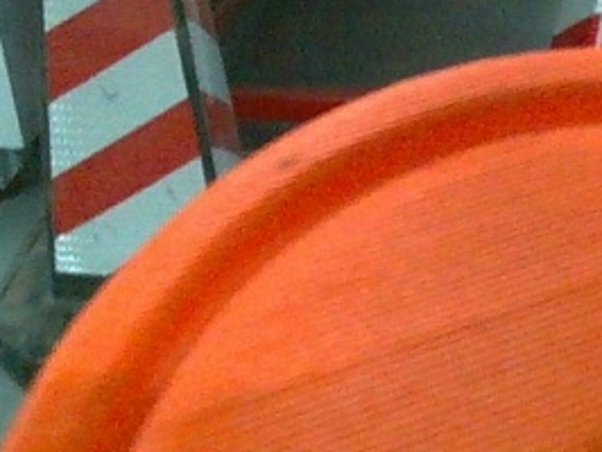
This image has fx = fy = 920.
Q: Does the spot at pixel (254, 256) lie beyond 130 millimeters of the camera? Yes or no?
A: no
Q: Estimate how far from the lens the spot at pixel (575, 64) is. Measure in millimetres. Roughly is fine. Number only.
A: 92
Q: Depth of the spot at pixel (182, 111) from the viewer, in millimetres? Roughly is fine. Number only.
A: 939
Q: Quick sanity check: the spot at pixel (295, 324) more than 51 millimeters out from the camera? Yes or no?
A: yes
Q: How much distance lies between the spot at pixel (295, 324) and the spot at pixel (422, 154), point to point, in millimetres? Roughly is fine. Number only.
A: 22
Q: How much distance separates the camera from the spot at pixel (422, 154), in millimetres? Roughly is fine. Number only.
A: 91
Q: Depth of the spot at pixel (351, 206) from the viewer, in millimetres? Roughly is fine. Number only.
A: 90
Q: Work out how far the spot at pixel (164, 310) is from the camera's viewpoint. Measure in millimetres. Roughly is fine. Number only.
A: 86
